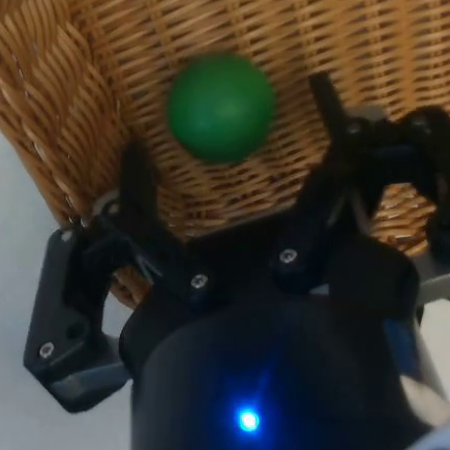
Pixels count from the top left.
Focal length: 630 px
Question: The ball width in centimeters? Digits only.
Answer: 4.1

